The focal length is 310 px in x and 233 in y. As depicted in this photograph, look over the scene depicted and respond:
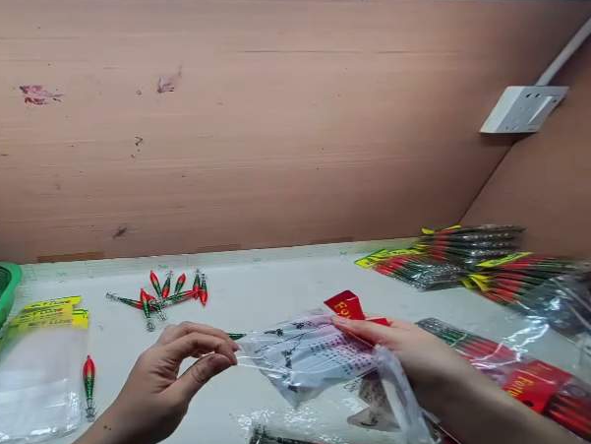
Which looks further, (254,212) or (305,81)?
(254,212)

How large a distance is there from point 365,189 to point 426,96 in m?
0.20

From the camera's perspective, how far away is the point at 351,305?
33.6cm

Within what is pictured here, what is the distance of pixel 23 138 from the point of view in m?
0.35

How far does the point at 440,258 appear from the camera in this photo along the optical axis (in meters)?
0.77

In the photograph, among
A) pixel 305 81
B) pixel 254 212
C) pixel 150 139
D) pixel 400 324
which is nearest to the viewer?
pixel 400 324

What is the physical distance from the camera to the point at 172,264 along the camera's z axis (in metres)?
0.61

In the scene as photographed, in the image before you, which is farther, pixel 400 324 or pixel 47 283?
pixel 47 283

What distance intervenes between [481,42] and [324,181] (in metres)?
0.31

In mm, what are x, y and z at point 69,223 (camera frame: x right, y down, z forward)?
(-383, -1, 450)

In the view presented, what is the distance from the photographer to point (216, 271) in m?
0.62

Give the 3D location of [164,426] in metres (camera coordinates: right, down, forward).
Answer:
(-0.089, 0.196, 0.190)

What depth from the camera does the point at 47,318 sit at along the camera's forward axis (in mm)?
381

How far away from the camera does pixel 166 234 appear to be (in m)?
0.55

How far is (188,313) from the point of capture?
0.48m

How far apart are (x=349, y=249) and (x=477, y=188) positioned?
0.28m

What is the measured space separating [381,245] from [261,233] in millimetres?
318

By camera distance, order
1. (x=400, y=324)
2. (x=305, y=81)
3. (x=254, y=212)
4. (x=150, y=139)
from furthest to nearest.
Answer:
(x=254, y=212) > (x=305, y=81) > (x=150, y=139) > (x=400, y=324)

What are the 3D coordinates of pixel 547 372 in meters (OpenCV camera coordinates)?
(0.268, 0.228, 0.444)

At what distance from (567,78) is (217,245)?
2.095ft

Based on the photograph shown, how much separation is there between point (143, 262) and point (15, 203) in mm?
283

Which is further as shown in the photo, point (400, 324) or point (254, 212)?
point (254, 212)

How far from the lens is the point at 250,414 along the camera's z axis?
0.34 metres
